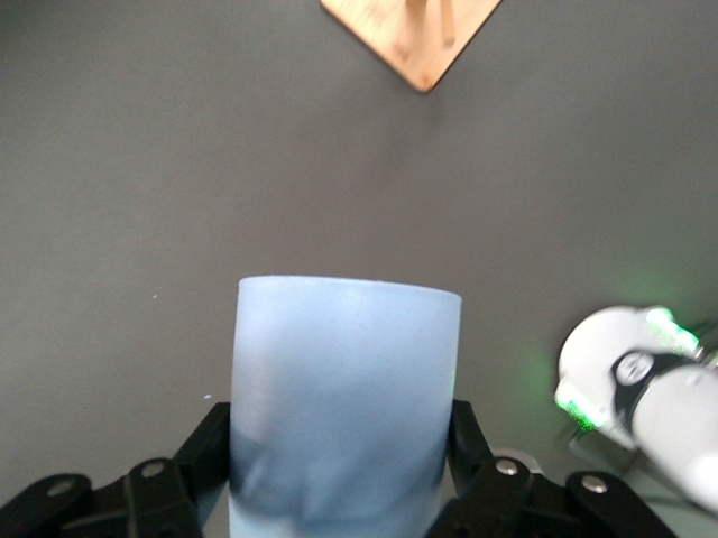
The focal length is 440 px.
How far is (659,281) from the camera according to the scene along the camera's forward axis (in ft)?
1.919

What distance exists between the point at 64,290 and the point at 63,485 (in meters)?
0.548

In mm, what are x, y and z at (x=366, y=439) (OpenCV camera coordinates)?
(1, 43, 109)

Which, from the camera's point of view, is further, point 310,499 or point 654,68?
point 654,68

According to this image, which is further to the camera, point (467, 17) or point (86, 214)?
point (86, 214)

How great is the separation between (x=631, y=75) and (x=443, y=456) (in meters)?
0.564

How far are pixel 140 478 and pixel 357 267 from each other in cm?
46.0

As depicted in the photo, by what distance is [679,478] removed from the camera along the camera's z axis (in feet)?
1.352

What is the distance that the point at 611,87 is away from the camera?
51.8cm

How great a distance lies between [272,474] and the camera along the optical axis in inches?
4.47

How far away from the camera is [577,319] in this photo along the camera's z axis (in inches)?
23.40

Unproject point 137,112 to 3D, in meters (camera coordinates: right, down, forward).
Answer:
(-0.261, -0.184, 0.500)

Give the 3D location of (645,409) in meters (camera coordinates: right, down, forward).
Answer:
(0.296, 0.146, 0.450)

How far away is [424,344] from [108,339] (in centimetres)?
58.1

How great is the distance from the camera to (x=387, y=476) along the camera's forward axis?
11.2 cm

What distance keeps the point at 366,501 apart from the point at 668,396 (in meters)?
0.453

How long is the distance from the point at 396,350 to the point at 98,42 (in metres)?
0.552

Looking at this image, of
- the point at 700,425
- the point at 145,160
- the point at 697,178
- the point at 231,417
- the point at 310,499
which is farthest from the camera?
the point at 697,178

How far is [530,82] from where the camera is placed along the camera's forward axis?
0.512 metres

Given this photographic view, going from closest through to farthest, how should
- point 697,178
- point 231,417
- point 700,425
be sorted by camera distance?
point 231,417 < point 700,425 < point 697,178

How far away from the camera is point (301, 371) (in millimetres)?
110

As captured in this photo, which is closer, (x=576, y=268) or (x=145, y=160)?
(x=145, y=160)

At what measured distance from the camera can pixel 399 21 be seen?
479mm
